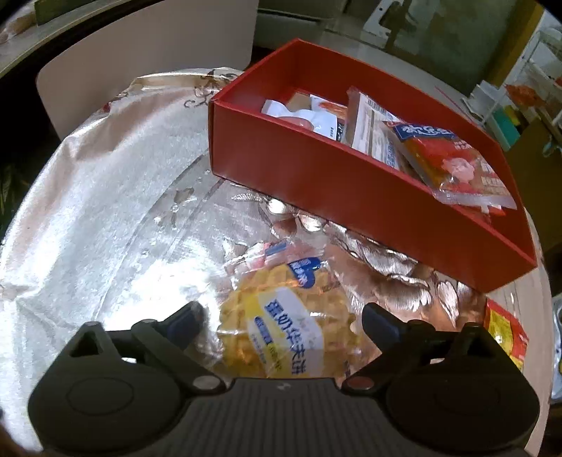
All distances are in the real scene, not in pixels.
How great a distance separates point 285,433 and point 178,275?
5.41 inches

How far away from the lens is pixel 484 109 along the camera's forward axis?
1.03 metres

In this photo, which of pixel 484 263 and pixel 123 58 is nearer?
pixel 484 263

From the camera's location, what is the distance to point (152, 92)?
0.709 ft

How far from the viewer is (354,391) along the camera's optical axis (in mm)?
57

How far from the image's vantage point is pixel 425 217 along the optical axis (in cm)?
15.7

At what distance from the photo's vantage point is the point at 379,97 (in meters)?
0.26

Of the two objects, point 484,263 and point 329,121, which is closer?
point 484,263

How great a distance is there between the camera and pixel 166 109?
22.8cm

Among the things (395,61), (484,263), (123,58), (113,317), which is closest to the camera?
(113,317)

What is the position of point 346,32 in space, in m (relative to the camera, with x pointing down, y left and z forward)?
(-1.474, -0.438, 1.332)

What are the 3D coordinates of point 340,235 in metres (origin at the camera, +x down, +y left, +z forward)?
(-0.007, -0.044, 0.197)

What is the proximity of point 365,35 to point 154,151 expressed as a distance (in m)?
2.00

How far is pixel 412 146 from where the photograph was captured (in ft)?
0.58

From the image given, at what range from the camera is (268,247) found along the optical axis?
7.09 inches

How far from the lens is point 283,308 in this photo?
0.412ft

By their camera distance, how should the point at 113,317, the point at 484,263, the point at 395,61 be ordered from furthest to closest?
the point at 395,61 → the point at 484,263 → the point at 113,317

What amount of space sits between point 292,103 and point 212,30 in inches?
10.89

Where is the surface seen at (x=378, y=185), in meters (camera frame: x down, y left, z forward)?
(-0.037, -0.059, 0.151)

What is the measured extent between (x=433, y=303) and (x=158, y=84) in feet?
1.17

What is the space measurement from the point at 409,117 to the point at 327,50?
12.4cm

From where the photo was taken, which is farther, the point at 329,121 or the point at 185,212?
the point at 329,121

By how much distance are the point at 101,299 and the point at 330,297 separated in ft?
0.48
